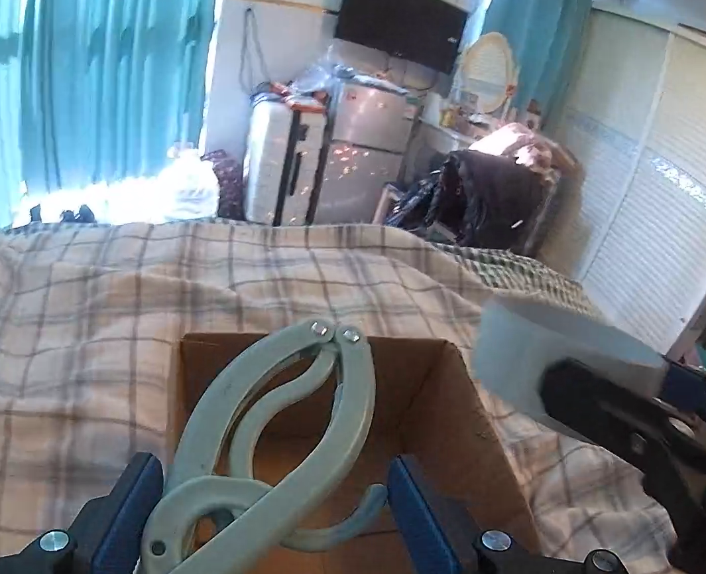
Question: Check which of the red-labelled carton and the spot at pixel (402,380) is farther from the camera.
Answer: not in the image

Question: How far into the scene is the spot at pixel (3,378), counting from the camera in meters? Leave out the unit.
Answer: 0.248

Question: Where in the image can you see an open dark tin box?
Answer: not in this picture

Question: camera to the tape roll distance pls
I need it in meters. Leave out the unit.
Answer: 0.117

Question: Are the camera and the spot at pixel (520,184) separated by more than 3.2 m?
Answer: no

Question: Locate an open cardboard box with one point.
Answer: (462,419)

